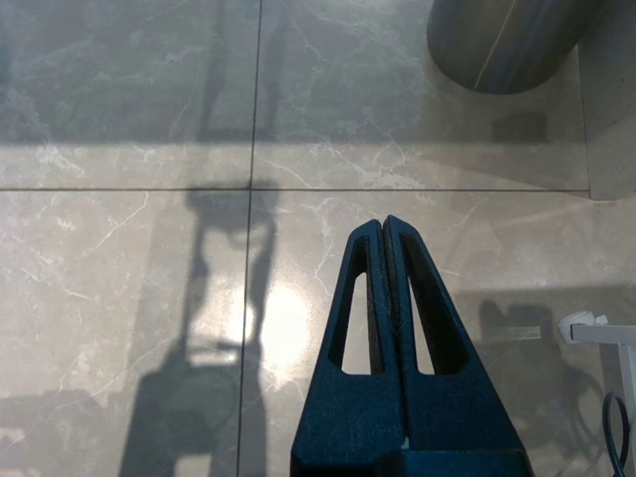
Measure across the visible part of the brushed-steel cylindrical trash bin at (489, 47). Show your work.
True size ≈ 19.5 cm
Edges: (429, 47), (572, 47)
Size in pixels = 572 − 429 = 143 px
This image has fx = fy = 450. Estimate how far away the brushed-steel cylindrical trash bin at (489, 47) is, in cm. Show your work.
Distance from the camera = focal length × true size / size in pixels = 450 × 19.5 / 143 = 61.4 cm
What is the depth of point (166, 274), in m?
0.649
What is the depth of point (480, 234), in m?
0.635
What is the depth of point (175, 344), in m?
0.634
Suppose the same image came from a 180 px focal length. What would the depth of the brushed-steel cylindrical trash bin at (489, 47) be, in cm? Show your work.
Distance from the camera = focal length × true size / size in pixels = 180 × 19.5 / 143 = 24.5 cm
